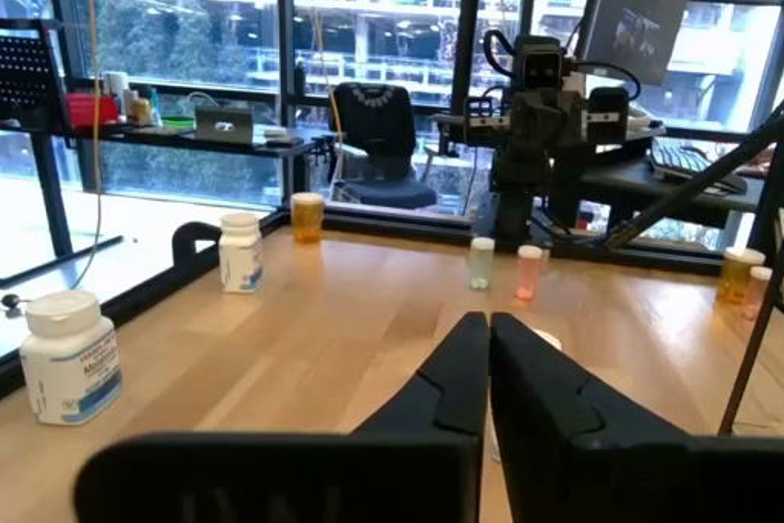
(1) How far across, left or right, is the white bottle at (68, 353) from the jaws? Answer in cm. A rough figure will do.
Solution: left 26
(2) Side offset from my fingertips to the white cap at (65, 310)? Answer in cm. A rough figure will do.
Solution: left 26
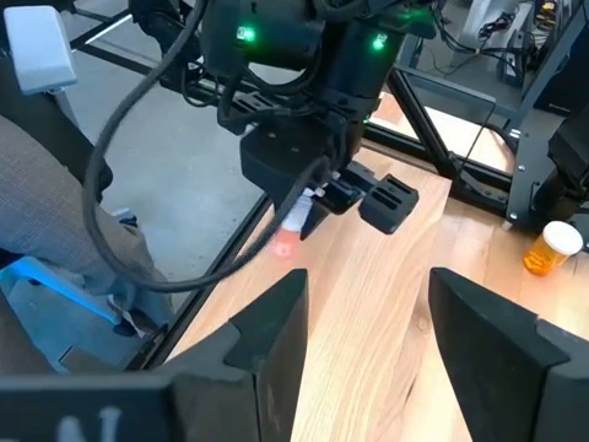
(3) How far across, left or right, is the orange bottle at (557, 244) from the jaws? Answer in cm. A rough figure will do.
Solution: right 26
